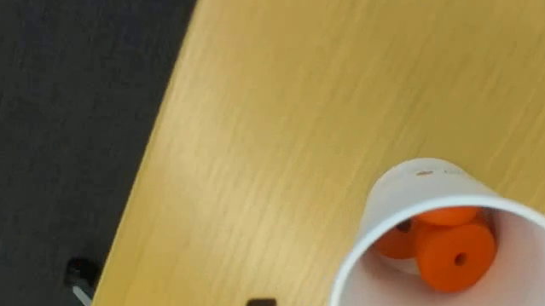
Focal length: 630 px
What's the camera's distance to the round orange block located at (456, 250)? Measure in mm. 297 millimeters
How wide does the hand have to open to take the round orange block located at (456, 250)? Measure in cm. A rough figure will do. 4 centimeters
